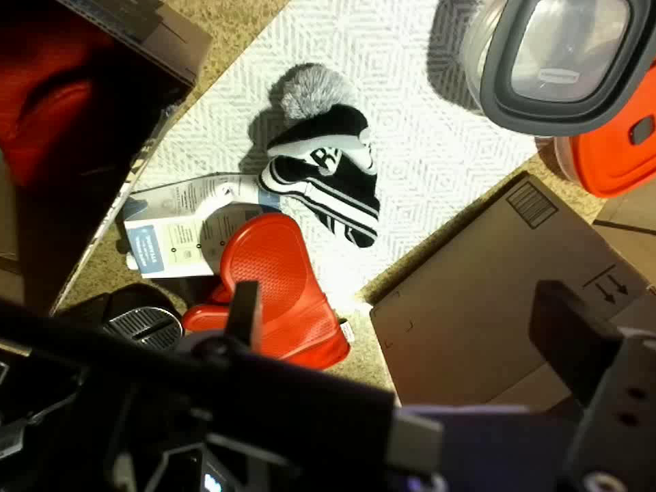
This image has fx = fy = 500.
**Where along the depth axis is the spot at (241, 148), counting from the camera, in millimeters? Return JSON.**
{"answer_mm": 610}

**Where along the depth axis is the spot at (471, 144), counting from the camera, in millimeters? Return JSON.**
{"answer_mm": 652}

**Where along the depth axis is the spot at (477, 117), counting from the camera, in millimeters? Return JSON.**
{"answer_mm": 635}

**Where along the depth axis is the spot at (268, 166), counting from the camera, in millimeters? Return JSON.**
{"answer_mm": 577}

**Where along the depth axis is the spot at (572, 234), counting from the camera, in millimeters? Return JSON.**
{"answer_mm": 590}

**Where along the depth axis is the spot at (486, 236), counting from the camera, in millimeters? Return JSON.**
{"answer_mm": 683}

